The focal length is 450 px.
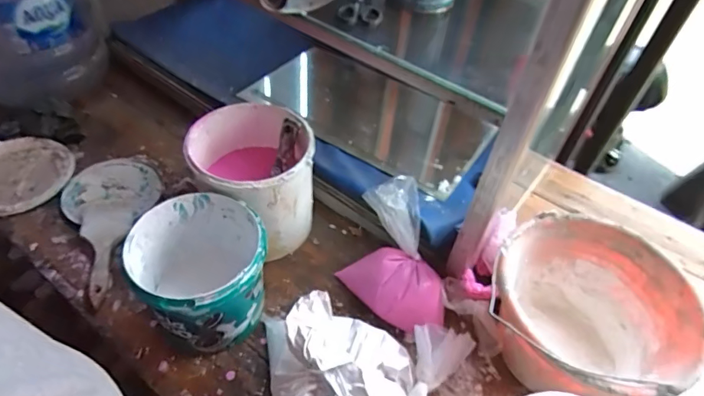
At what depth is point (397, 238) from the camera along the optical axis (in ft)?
2.308

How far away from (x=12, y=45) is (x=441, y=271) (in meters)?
0.865

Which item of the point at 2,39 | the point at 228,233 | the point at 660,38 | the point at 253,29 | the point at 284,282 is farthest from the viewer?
the point at 253,29

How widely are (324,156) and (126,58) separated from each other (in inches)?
21.95

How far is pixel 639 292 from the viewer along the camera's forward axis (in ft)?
2.060

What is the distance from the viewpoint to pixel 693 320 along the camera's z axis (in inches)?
21.29

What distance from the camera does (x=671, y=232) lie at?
86.1 centimetres

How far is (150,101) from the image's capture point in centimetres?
98.8

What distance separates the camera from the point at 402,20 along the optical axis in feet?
2.134

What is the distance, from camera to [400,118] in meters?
1.144

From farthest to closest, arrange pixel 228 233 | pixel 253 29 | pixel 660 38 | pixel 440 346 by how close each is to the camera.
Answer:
pixel 253 29 → pixel 660 38 → pixel 228 233 → pixel 440 346

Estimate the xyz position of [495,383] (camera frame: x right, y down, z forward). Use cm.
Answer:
(20.0, 25.9, 63.1)

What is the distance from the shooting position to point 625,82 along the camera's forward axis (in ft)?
3.528

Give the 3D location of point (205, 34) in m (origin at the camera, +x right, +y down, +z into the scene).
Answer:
(-0.423, -0.472, 1.299)

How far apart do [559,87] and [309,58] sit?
621 mm

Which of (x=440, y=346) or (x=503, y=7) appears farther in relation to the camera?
(x=503, y=7)

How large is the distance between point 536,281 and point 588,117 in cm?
72.3

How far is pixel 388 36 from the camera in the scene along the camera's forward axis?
0.644 meters

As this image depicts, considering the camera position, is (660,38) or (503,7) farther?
(660,38)

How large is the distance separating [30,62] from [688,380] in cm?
113.2

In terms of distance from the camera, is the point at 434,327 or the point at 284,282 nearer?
the point at 434,327

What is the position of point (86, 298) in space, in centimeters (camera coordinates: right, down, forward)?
(-38.8, 14.7, 65.9)

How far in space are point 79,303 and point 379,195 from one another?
47.1cm
